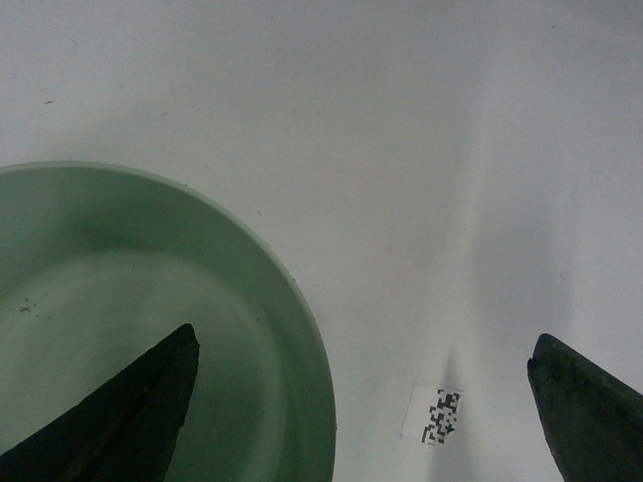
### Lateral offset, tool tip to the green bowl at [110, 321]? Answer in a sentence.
To line the gripper up with the green bowl at [110, 321], it needs to move 79 mm to the left.

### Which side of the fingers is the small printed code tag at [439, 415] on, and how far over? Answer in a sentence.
Taken left-right from the claw, the small printed code tag at [439, 415] is located 27 mm to the right.

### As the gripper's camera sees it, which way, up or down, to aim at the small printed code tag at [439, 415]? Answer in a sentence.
In image space, the end effector points at the small printed code tag at [439, 415] after moving down.

